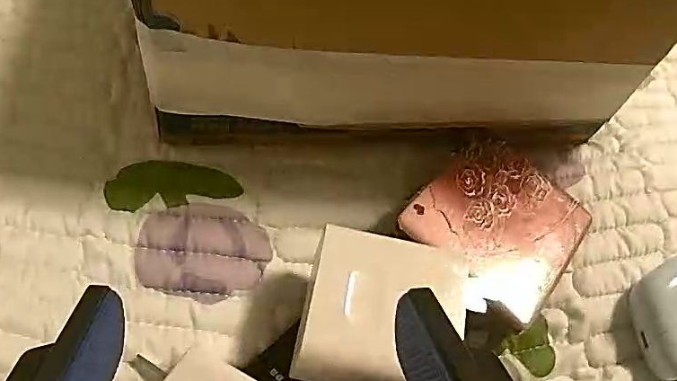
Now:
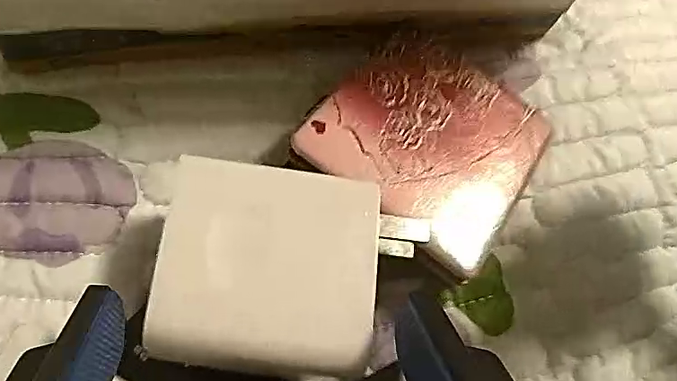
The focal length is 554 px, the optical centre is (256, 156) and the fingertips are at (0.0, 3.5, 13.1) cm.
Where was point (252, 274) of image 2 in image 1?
[372, 320]
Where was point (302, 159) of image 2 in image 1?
[405, 234]
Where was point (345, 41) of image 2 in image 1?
[431, 139]
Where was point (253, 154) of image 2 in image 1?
[365, 226]
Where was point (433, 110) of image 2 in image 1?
[502, 201]
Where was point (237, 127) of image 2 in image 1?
[349, 203]
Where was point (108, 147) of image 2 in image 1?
[249, 213]
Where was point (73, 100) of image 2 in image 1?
[218, 172]
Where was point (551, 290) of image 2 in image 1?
[584, 345]
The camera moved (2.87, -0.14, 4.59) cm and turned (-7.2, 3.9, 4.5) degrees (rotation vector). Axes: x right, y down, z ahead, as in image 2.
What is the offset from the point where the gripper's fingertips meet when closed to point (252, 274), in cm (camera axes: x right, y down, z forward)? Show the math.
Same point in image 1: (372, 320)
Lens distortion: too large to triangulate
Depth by eye ~ 12.1 cm
Right of the camera = (x - centre x) * depth / focal length = (252 - 256) * 12.1 / 554 = -0.1 cm
Down from the camera = (y - centre y) * depth / focal length = (274 - 156) * 12.1 / 554 = 2.6 cm
From the fingertips = (right, down, depth) - fingertips = (-0.1, 2.6, 12.1) - (0.0, 3.5, 13.1) = (-0.1, -0.9, -1.0) cm
Between the fingers? maybe
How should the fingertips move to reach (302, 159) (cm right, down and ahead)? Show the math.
Same point in image 1: (405, 234)
Lens distortion: small
Without the rotation = (405, 234) rotated by (7.2, -3.9, -4.5) degrees = (367, 153)
Disparity in x = 367 - 302 = 65 px
Pixels from centre = 367 - 256 = 111 px
Depth = (focal length * move right - pixels from centre * move ahead) / disparity = (554 * 2.87 - 111 * 4.59) / 65 = (1589.98 - 509.49) / 65 = 1080.49 / 65 = 16.6 cm
Right of the camera = (x - centre x) * depth / focal length = (302 - 256) * 16.6 / 554 = 1.4 cm
Down from the camera = (y - centre y) * depth / focal length = (159 - 156) * 16.6 / 554 = 0.1 cm
From the fingertips = (right, down, depth) - fingertips = (1.4, 0.1, 16.6) - (0.0, 3.5, 13.1) = (1.4, -3.4, 3.5) cm
Between the fingers? no
